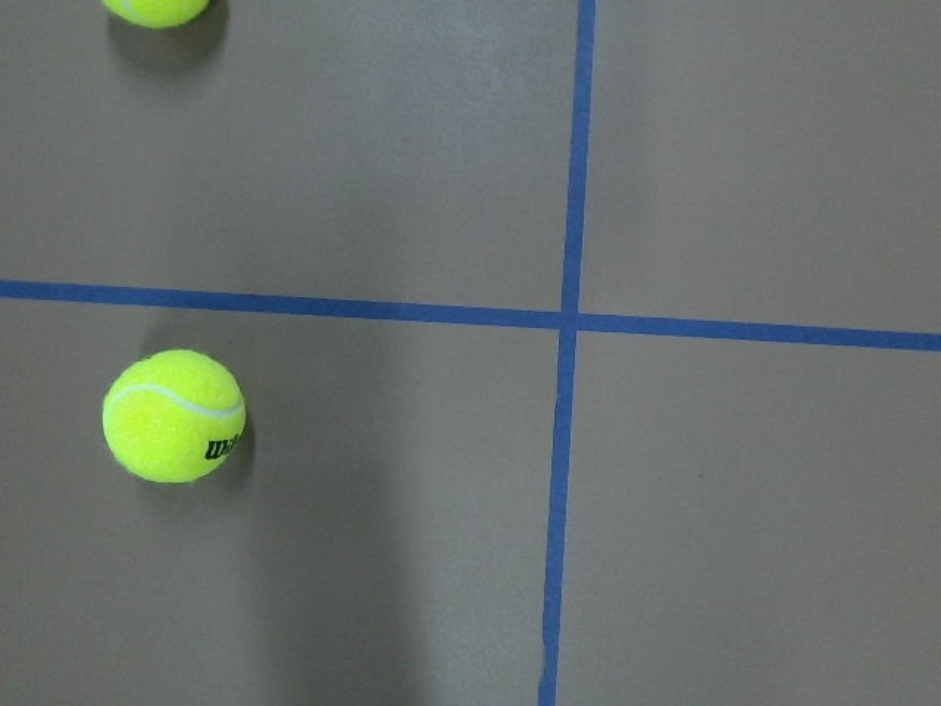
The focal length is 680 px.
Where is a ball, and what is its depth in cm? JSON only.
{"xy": [174, 408], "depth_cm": 32.5}
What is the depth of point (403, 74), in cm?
39.1
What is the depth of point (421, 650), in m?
0.388
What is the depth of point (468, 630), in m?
0.388
